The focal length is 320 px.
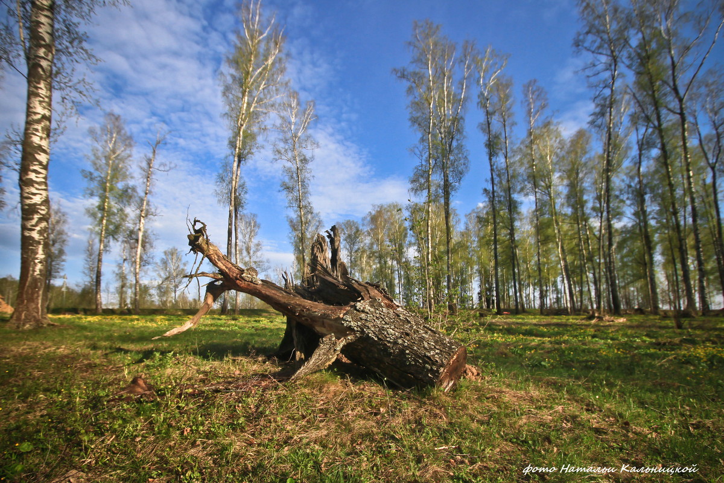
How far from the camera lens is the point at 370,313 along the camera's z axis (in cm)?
486

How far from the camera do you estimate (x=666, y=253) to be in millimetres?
27438

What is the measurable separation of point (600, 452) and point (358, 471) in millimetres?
2447

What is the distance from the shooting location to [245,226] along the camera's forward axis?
118ft

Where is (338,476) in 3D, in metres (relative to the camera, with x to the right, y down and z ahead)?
(-0.19, 1.93, 2.59)

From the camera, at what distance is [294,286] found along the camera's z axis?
6191 millimetres

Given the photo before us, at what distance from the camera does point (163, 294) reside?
42781mm

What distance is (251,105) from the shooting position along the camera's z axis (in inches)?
746

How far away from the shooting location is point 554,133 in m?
23.3

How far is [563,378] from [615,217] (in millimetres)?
25037

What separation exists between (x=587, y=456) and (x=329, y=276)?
14.2 ft

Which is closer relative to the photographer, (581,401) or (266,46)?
(581,401)

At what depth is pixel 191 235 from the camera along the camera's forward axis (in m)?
5.04

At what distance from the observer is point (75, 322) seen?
32.3 ft

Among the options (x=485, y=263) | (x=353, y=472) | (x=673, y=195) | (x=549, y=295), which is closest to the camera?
(x=353, y=472)

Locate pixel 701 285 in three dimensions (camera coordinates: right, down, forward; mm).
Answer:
(13702, 1766, 12719)

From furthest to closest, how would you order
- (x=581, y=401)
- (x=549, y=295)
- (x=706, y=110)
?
1. (x=549, y=295)
2. (x=706, y=110)
3. (x=581, y=401)

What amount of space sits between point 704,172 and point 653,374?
23.2 m

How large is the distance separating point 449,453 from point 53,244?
34.2m

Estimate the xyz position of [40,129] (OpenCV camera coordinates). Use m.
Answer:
(-7.37, -2.57, 7.23)

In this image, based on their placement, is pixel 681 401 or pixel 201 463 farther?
pixel 681 401

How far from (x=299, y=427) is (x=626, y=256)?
36.6 meters

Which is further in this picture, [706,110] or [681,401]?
[706,110]
